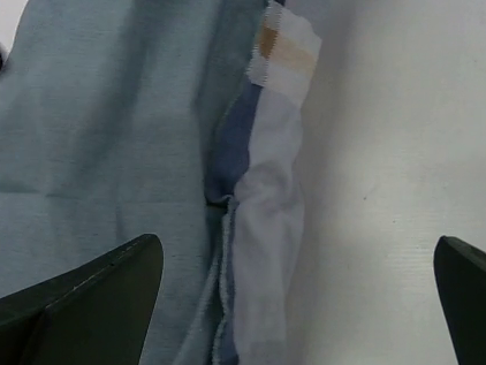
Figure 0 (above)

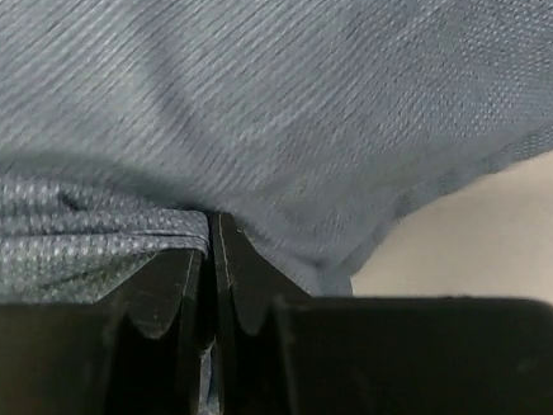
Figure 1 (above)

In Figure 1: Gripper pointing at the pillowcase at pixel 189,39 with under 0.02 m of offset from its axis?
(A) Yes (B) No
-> B
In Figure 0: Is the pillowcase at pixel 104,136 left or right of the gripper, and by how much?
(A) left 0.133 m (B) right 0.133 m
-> A
